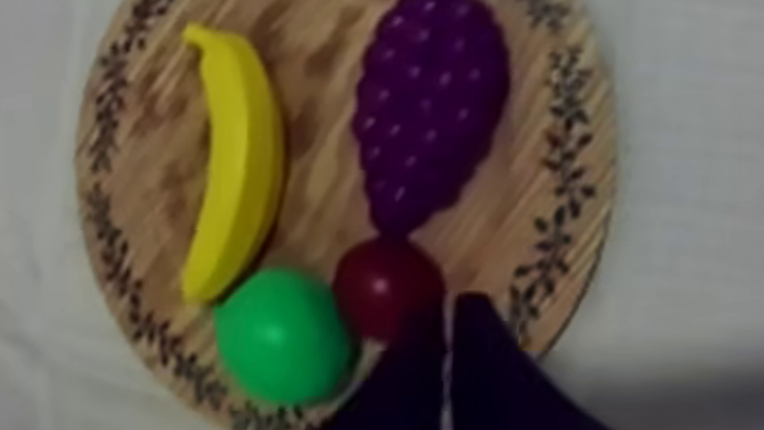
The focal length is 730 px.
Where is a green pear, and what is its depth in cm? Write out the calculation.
Location: (282, 338)
Opposite edges: (249, 277), (316, 404)
Apparent span = √((316 - 249)² + (404 - 277)²) = 144 px
Actual span ≈ 7.0 cm
Depth = focal length · actual span / apparent span = 730 · 7.0 / 144 = 35.5 cm
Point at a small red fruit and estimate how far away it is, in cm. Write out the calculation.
Location: (389, 285)
Opposite edges: (353, 325), (425, 253)
Apparent span = √((425 - 353)² + (325 - 253)²) = 102 px
Actual span ≈ 4.8 cm
Depth = focal length · actual span / apparent span = 730 · 4.8 / 102 = 34.4 cm
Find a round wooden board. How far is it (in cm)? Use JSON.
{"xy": [134, 91], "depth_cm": 42.7}
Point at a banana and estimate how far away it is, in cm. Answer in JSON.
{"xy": [232, 155], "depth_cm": 37.1}
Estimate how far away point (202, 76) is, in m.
0.421
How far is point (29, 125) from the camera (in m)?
0.463
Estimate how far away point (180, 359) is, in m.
0.406
